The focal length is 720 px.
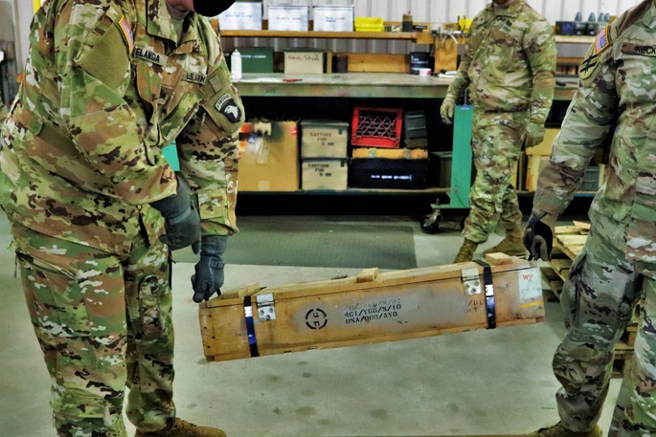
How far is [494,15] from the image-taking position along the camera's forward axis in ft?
15.3

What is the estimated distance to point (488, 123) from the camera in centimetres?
471

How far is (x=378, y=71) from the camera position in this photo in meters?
6.97

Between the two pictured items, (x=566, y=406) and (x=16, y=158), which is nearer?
(x=16, y=158)

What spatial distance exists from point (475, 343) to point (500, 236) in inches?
82.8

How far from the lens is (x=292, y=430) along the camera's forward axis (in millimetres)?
2938

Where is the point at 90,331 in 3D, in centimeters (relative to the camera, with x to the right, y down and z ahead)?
(-69, 33, 210)

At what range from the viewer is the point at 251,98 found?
6612 millimetres

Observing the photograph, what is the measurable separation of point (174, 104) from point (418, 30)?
504cm

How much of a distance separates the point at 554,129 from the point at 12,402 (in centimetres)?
452

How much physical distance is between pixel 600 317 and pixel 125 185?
152 centimetres

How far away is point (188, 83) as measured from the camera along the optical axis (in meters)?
2.12

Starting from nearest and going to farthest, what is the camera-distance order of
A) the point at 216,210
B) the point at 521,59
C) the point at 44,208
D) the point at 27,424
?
the point at 44,208 → the point at 216,210 → the point at 27,424 → the point at 521,59

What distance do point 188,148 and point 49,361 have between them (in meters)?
0.78

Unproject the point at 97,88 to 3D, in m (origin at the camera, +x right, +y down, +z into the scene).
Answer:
(-0.56, -0.32, 1.75)

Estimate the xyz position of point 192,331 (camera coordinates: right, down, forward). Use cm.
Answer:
(-74, 62, 398)

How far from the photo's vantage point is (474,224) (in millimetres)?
4735

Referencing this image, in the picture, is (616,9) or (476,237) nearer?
(476,237)

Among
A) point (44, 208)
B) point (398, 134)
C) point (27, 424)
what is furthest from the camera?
point (398, 134)

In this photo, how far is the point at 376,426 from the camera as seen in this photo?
2960 millimetres

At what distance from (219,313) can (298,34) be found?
161 inches

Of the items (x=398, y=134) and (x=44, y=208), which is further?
(x=398, y=134)

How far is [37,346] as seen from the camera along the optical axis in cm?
369
